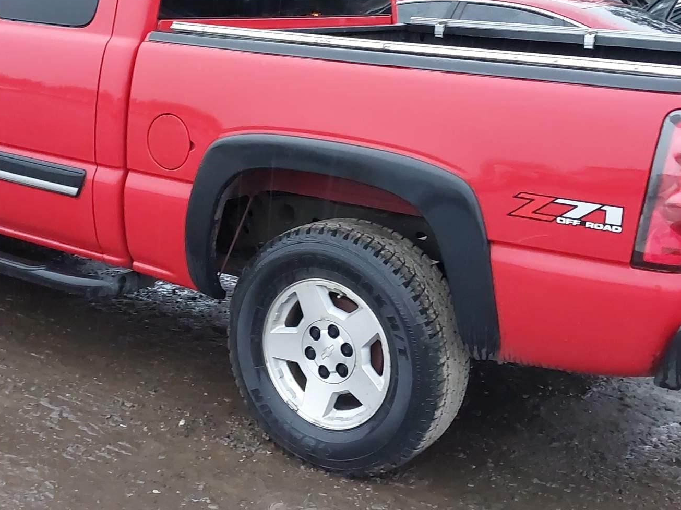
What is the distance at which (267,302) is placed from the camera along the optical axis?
11.2 ft

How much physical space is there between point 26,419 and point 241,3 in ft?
5.99

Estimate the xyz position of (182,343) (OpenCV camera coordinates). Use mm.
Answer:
(-718, 402, 4488)

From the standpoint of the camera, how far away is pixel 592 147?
106 inches

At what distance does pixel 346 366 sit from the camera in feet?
11.0

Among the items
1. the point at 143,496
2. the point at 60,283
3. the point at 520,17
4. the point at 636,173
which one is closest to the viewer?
the point at 636,173

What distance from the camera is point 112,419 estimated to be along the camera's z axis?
3.73 meters

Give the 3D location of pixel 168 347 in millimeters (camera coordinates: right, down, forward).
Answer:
(-776, 414, 4434)

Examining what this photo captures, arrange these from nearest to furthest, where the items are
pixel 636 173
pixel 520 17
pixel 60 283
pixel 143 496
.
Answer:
pixel 636 173 → pixel 143 496 → pixel 60 283 → pixel 520 17

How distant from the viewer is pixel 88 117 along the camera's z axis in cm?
358

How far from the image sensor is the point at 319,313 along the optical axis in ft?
10.9

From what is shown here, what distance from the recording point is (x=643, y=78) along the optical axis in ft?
8.81

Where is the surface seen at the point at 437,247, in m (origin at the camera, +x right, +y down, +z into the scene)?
(0.33, -0.03, 3.41)

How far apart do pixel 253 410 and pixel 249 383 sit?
0.11 m

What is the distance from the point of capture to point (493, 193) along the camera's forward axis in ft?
9.45

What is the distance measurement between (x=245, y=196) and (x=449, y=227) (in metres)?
0.94

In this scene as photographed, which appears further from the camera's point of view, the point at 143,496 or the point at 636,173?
the point at 143,496

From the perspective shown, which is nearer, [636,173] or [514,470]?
[636,173]

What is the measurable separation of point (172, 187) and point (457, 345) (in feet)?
3.74

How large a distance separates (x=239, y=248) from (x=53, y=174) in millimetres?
779

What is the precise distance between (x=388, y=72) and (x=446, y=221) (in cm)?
50

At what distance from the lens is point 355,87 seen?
307 cm
